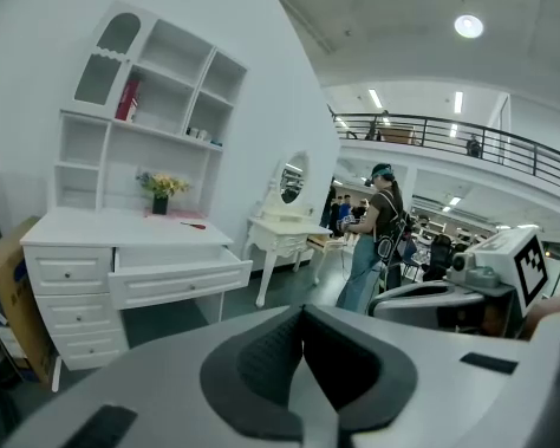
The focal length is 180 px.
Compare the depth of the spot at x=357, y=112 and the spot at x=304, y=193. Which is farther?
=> spot at x=357, y=112
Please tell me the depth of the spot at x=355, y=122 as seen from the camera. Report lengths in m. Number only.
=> 4.38
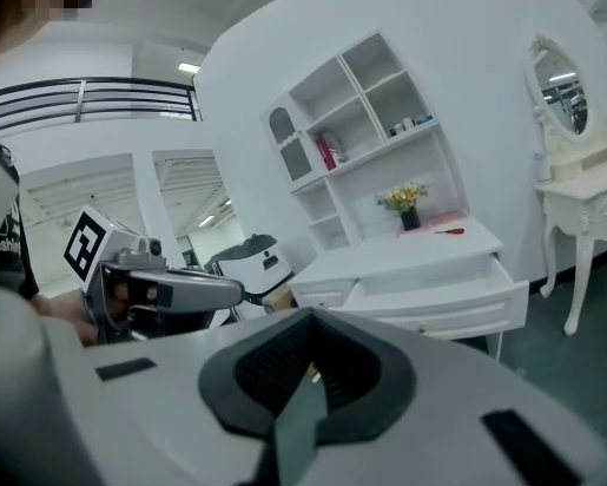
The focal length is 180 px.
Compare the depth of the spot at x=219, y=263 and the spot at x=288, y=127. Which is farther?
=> spot at x=219, y=263
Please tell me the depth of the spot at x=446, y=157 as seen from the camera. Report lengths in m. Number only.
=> 0.78
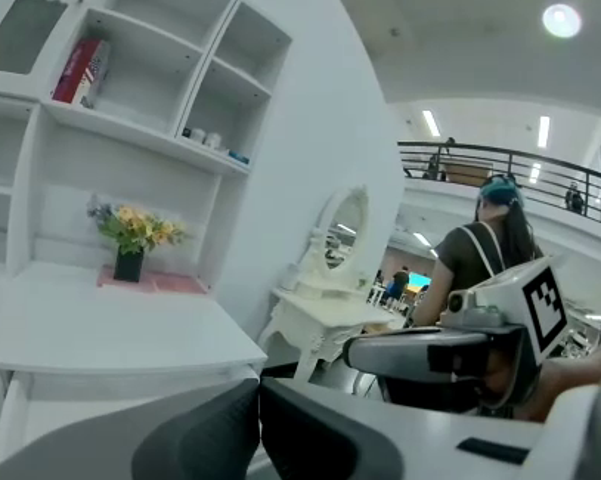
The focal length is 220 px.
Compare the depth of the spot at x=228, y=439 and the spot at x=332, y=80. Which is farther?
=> spot at x=332, y=80
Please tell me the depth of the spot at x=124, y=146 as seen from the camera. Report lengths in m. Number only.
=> 0.67
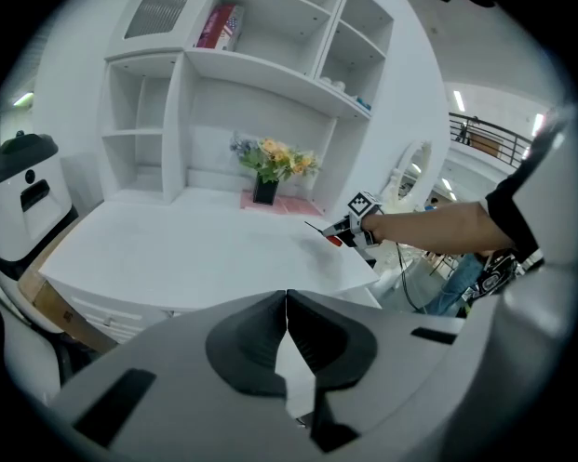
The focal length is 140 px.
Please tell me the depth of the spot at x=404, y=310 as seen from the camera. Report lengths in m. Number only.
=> 1.34
